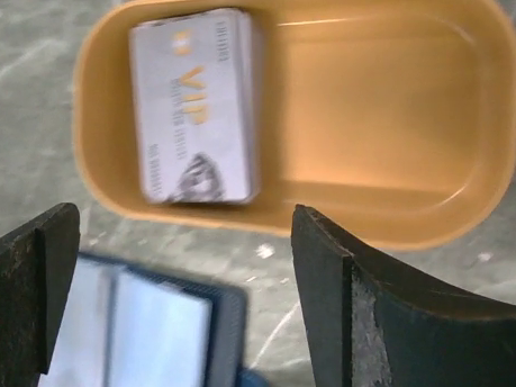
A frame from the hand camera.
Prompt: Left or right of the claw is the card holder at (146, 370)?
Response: Left.

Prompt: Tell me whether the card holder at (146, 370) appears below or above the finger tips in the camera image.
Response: Below.

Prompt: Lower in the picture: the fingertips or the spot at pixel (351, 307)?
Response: The spot at pixel (351, 307).

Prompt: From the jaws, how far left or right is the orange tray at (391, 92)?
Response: Right 8.9cm.

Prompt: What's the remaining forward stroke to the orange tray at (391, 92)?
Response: 7.8cm.

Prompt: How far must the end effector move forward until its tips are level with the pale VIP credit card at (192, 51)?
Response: 10.4cm.

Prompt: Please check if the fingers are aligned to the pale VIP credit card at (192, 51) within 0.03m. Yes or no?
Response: Yes.

